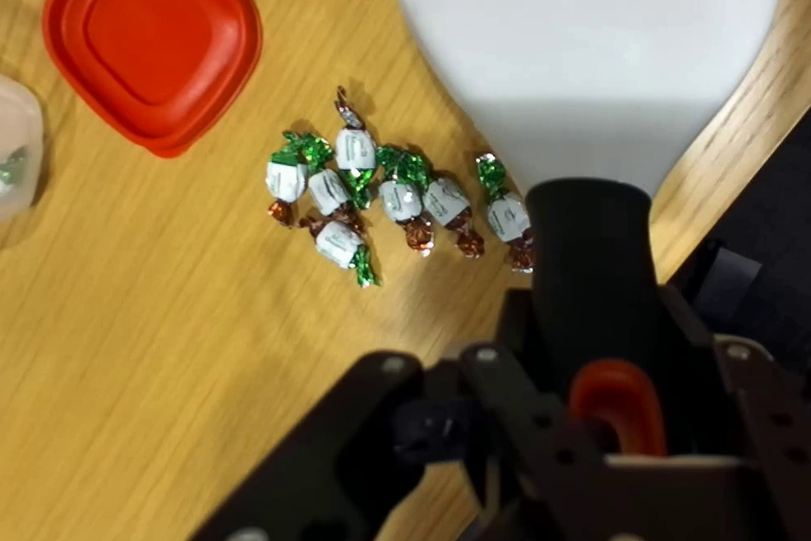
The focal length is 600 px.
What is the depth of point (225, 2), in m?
0.32
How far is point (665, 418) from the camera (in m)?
0.13
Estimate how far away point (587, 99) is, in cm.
16.7
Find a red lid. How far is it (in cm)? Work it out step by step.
Position in the image: (154, 35)
Opposite edges: (52, 59), (258, 59)
Apparent size = 258 − 52 = 206 px
Actual size ≈ 11.9 cm
Distance = focal length × actual size / apparent size = 600 × 11.9 / 206 = 34.7 cm
